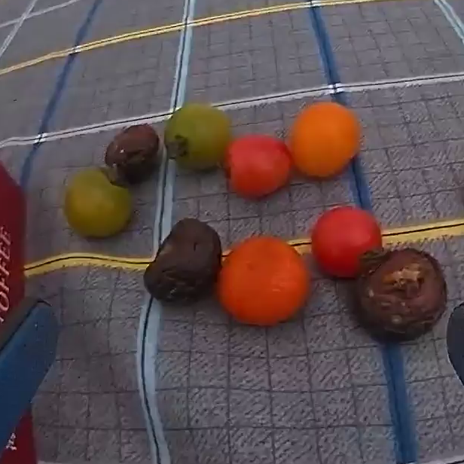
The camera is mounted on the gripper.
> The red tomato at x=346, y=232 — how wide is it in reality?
3.2 cm
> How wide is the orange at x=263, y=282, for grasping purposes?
3.9 cm
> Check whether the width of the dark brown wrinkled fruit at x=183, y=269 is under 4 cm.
yes
